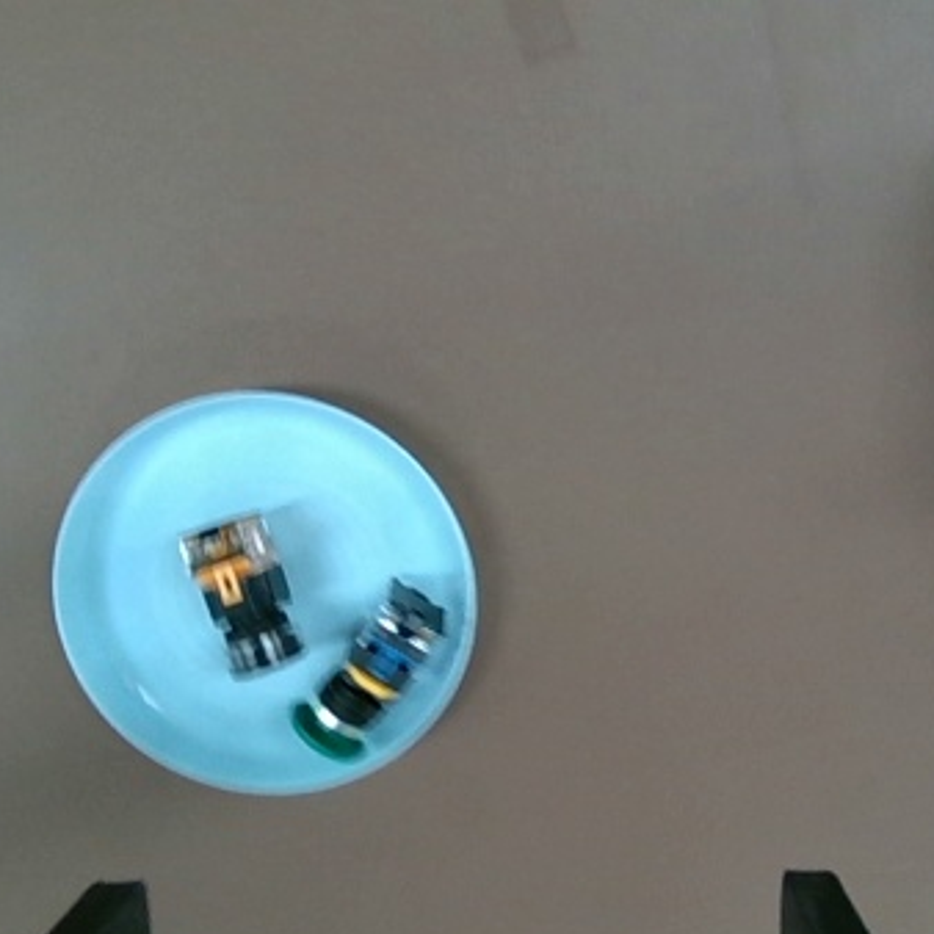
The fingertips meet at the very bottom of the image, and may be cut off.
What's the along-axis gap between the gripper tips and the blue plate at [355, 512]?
32.0 centimetres in the pointing direction.
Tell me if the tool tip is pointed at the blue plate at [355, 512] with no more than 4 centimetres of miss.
no
